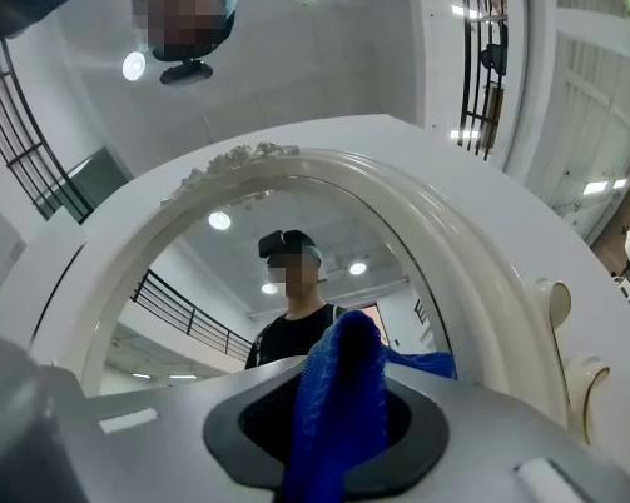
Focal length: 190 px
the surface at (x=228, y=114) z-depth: 3093 millimeters.
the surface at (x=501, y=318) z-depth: 75 millimeters.
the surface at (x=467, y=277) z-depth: 99 millimeters.
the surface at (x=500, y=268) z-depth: 88 millimeters.
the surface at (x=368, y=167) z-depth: 204 millimeters.
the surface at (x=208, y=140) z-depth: 3371 millimeters.
